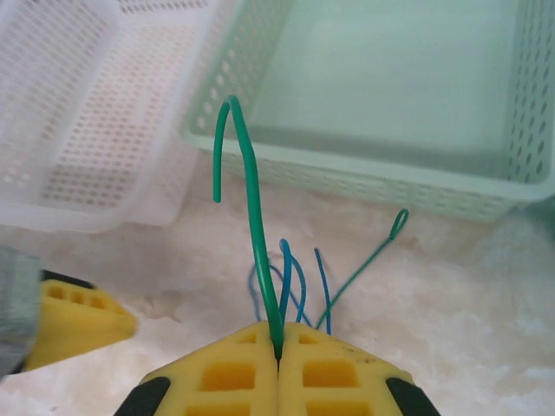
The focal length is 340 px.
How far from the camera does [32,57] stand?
37.8cm

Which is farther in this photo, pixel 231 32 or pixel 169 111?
pixel 231 32

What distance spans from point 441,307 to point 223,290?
175 millimetres

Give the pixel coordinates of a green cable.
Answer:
[257,217]

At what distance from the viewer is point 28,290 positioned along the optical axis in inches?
6.82

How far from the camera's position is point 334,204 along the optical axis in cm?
30.2

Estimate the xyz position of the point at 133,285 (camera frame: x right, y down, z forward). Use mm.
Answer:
(-135, 69, 318)

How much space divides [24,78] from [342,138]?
1.153 feet

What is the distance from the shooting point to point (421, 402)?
0.057m

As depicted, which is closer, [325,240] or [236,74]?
[325,240]

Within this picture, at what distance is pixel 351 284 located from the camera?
10.75 inches

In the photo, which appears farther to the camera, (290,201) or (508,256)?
(290,201)

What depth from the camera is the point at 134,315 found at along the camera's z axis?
30.7 cm

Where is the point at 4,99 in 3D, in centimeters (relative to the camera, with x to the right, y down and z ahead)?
(-28.8, -11.9, 35.6)

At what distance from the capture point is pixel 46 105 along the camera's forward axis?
0.392m

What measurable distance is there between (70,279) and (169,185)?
0.114 m

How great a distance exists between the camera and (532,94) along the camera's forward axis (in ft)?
0.802

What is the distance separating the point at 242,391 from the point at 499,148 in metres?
0.304
